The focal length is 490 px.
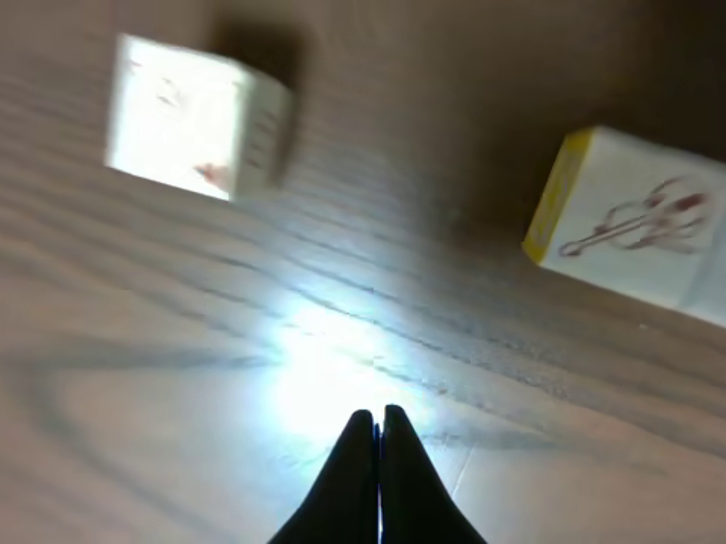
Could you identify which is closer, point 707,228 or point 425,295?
point 707,228

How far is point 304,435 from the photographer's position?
15.9cm

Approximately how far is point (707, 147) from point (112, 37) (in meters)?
0.167

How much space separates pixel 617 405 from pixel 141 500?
0.163 meters

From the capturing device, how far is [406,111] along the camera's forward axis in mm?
133

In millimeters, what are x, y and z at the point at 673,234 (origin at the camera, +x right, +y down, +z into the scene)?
(63, -8, 99)

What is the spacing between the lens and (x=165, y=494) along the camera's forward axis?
6.86 inches

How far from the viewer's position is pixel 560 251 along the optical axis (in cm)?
10.3

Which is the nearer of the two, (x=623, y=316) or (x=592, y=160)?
(x=592, y=160)

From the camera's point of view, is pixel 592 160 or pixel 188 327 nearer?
pixel 592 160

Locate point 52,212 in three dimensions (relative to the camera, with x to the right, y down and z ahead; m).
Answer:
(-0.102, -0.020, 0.161)

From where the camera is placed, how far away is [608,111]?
12.3cm

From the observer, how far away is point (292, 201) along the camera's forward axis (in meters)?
0.145

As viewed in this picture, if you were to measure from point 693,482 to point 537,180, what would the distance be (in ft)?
0.317

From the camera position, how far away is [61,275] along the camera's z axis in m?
0.165

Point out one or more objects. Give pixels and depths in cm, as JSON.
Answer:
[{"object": "single block", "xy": [185, 123], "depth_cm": 11.5}]

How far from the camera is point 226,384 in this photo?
6.33 inches

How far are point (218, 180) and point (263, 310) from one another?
0.164 ft
